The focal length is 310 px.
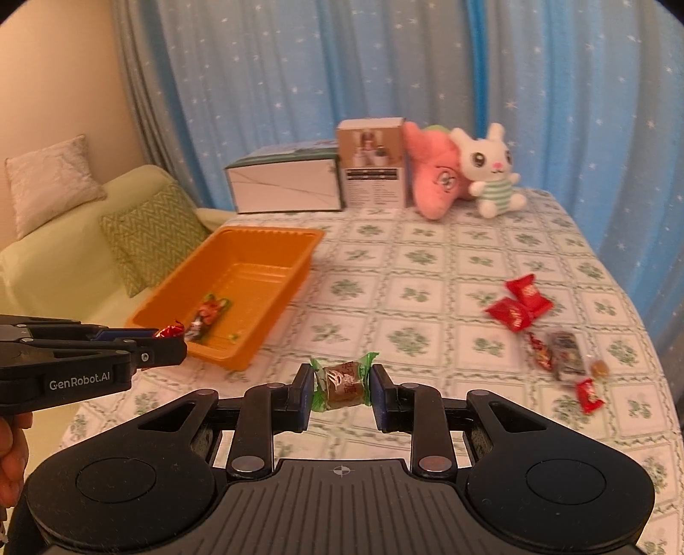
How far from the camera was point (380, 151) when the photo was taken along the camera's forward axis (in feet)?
1.953

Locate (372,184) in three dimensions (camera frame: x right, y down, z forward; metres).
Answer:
(0.068, -0.235, 0.646)

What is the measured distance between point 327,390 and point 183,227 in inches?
52.10

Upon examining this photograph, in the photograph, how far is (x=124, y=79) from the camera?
3.470ft

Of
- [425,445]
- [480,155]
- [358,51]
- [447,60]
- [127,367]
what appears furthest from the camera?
[358,51]

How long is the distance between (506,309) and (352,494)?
378 millimetres

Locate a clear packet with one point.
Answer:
[564,354]

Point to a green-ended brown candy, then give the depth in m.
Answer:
[342, 381], 0.132 m

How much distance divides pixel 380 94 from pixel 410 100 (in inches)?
3.62

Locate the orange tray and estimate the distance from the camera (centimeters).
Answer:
(290, 273), 41.5 centimeters

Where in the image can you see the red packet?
(170, 331)

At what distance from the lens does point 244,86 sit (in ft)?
3.091

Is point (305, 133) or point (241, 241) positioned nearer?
point (241, 241)

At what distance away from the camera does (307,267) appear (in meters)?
0.495

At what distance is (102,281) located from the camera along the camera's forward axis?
1.101 metres

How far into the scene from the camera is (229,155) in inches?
47.65

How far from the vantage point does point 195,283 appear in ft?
1.612

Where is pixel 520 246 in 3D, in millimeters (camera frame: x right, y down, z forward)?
(318, -88, 499)

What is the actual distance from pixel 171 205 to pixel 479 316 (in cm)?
128.6

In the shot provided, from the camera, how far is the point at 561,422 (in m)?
0.256

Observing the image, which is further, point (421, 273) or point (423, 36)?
point (423, 36)
